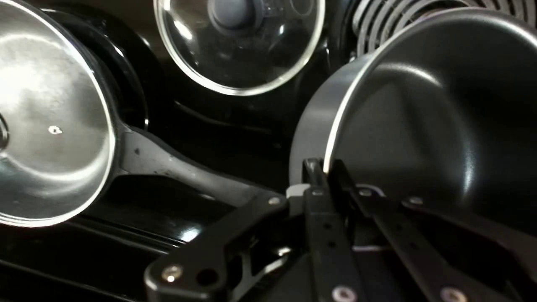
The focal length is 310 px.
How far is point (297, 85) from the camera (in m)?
0.380
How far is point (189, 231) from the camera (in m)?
0.470
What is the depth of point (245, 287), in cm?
10.3
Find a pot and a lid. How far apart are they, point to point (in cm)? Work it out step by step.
Pot: pixel (69, 147), depth ≈ 42.3 cm
Lid: pixel (241, 42), depth ≈ 36.8 cm
Difference in the image plane ≈ 27.1 cm
Depth difference = 42.3 - 36.8 = 5.5 cm
Straight-line distance = √(difference in the image plane² + depth difference²) = √(27.1² + 5.5²) = 27.7 cm
